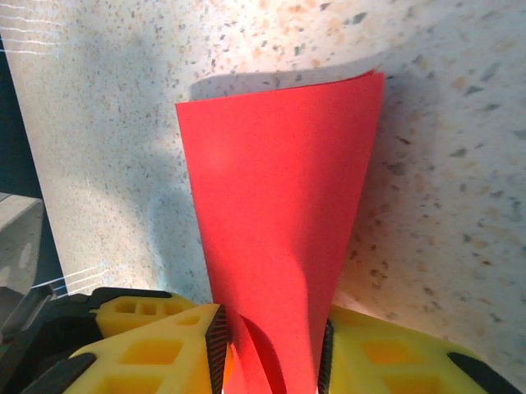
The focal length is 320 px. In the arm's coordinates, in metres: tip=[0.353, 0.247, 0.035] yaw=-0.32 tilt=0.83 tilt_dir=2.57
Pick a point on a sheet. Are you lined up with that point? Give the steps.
Sheet: pixel (279, 189)
Going straight down, the gripper lands at: (321, 288)
Gap right in the image ≈ -0.019 m
Gap up in the image ≈ 0.032 m
Image right, in the arm's axes = (cos(yaw), sin(yaw)) = (cos(-0.32), sin(-0.32)) = (0.949, -0.315)
Image up, in the arm's axes = (-sin(yaw), cos(yaw)) = (0.315, 0.949)
Move = gap right × image right + gap up × image up = -0.019 × (0.949, -0.315) + 0.032 × (0.315, 0.949) = (-0.008, 0.036) m
New position = tip + move = (0.353, 0.247) + (-0.008, 0.036) = (0.345, 0.283) m
Distance to move = √((-0.008)² + 0.036²) = 0.037 m
Lined up (within 0.02 m)? 0.037 ≥ 0.02, so no
